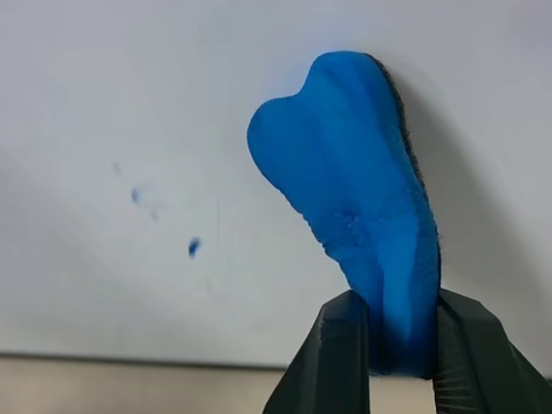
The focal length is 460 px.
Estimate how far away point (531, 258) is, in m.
0.126
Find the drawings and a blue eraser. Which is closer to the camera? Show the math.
Drawings: pixel (192, 249), depth ≈ 13.5 cm
Blue eraser: pixel (354, 224), depth ≈ 9.6 cm
Compare the depths: 9.6 < 13.5
Closer: blue eraser
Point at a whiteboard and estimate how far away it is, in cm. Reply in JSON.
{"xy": [536, 114], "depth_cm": 9.8}
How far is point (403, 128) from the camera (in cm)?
10.0
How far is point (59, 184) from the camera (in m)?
0.121
